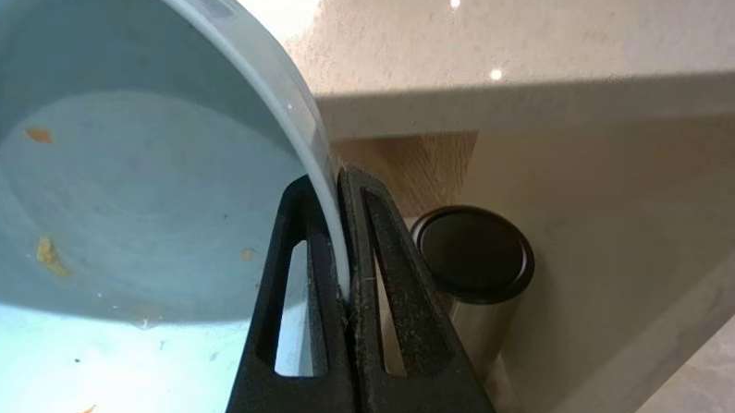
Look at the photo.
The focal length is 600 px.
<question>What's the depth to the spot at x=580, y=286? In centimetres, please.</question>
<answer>It's roughly 91.8 centimetres from the lens.</answer>
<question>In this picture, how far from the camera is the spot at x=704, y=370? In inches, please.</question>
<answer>Roughly 49.5 inches from the viewpoint.</answer>
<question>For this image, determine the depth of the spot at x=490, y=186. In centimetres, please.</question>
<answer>Approximately 120.5 centimetres.</answer>
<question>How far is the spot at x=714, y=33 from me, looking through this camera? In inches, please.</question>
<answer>Maybe 18.4 inches.</answer>
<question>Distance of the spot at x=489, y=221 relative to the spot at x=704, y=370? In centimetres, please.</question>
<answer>About 57.5 centimetres apart.</answer>
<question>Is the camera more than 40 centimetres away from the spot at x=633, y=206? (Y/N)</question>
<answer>Y.</answer>
